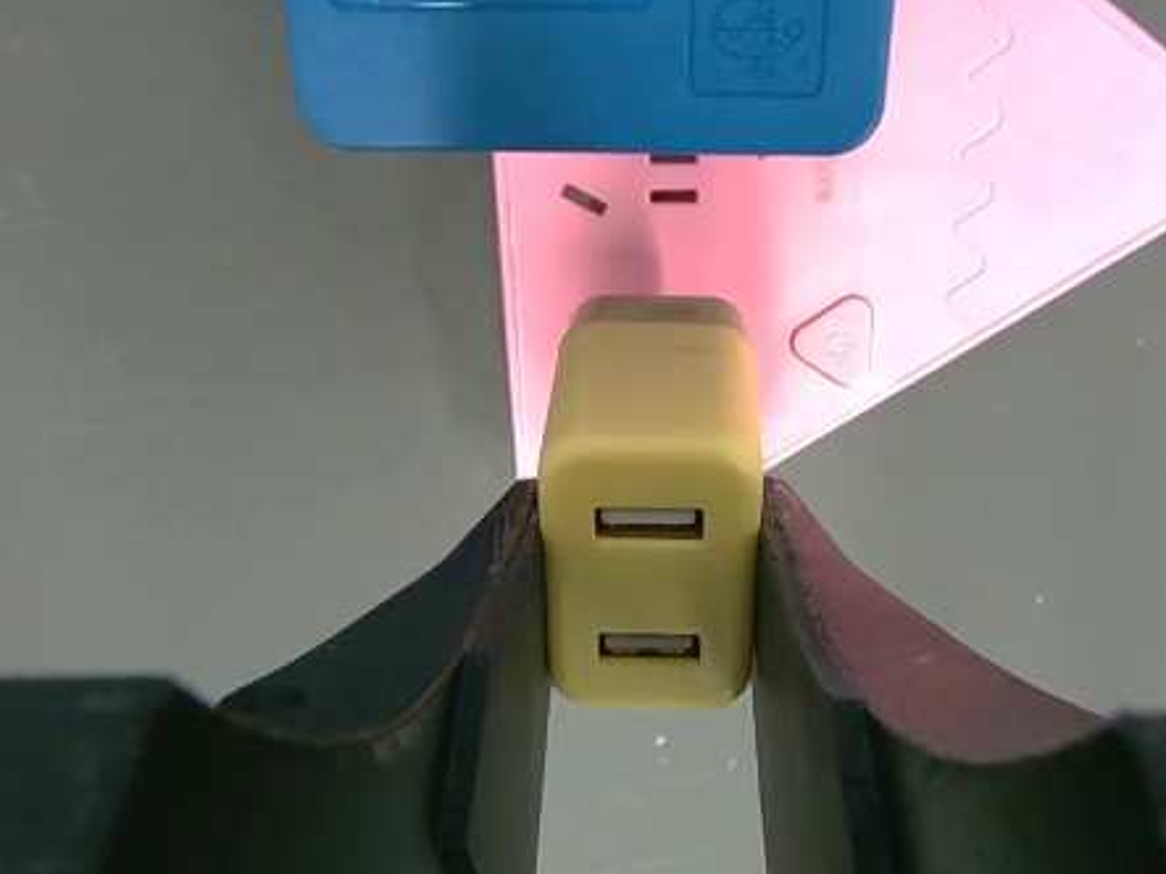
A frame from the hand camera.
If the pink power strip and the yellow plug got mixed up and traded places, where would the yellow plug sit relative to the pink power strip afterward, left or right? Right
If a tracker's offset is estimated x minus true x (rightward positive), and it put the estimate on the pink power strip when the truth was the yellow plug, is the offset positive or negative? Positive
